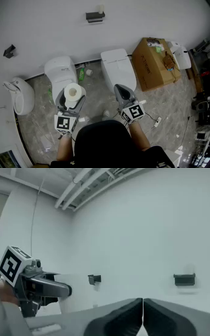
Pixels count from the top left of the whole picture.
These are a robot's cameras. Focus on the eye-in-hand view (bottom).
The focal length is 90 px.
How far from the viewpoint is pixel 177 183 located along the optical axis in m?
0.662

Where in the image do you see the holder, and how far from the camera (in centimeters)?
(185, 279), 49.9 centimeters

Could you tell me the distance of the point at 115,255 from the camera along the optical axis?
116.8cm

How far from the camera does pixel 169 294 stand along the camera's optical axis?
0.625 m

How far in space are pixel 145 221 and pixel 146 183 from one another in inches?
22.93

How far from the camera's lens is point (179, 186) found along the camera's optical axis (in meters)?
0.646

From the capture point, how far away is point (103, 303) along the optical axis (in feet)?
4.080

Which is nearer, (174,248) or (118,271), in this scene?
(174,248)

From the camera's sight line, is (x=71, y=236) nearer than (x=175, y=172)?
No

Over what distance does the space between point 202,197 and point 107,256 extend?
1.304 meters

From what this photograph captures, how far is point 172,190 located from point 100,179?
1.523m

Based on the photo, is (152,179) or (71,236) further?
(71,236)

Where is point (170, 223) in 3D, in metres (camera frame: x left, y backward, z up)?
(-0.598, -0.699, 0.291)

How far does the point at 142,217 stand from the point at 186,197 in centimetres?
51.8

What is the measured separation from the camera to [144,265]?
85.8 centimetres

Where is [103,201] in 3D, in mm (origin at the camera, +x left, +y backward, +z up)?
(69, -1573, 879)

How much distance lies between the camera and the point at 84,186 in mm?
1530

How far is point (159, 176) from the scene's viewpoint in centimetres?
84.2
